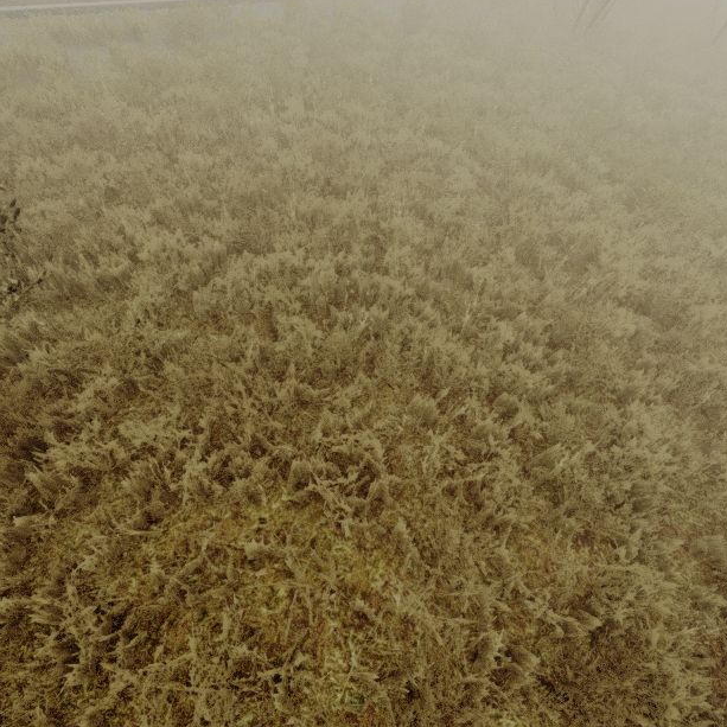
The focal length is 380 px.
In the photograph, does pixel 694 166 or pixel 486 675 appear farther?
pixel 694 166

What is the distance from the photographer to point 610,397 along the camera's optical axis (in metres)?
4.33

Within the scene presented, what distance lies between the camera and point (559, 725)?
7.85 feet

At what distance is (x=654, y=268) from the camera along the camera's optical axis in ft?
19.5

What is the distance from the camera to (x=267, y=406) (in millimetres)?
3612

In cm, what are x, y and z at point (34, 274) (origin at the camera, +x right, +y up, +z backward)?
(-371, 100, -425)

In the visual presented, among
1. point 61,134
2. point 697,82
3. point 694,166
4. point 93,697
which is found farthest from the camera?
point 697,82

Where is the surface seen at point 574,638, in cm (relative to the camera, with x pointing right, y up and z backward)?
(154, -201, -276)

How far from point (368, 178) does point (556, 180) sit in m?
3.32

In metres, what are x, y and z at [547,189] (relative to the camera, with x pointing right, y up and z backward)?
(2.90, 2.75, -6.07)

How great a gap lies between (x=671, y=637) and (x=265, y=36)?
12031 mm

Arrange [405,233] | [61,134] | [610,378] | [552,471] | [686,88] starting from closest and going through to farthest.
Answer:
1. [552,471]
2. [610,378]
3. [405,233]
4. [61,134]
5. [686,88]

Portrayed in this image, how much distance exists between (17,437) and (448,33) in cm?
1446

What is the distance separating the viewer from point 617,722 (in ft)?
7.49

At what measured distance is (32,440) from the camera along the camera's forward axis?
10.3 ft

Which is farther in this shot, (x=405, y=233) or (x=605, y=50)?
(x=605, y=50)

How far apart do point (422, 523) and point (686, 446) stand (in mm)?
2731

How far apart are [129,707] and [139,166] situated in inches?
215

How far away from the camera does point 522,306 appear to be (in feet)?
15.0

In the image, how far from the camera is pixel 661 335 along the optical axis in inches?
190

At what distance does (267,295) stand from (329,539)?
96.1 inches

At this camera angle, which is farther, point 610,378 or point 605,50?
point 605,50

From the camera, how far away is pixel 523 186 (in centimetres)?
622
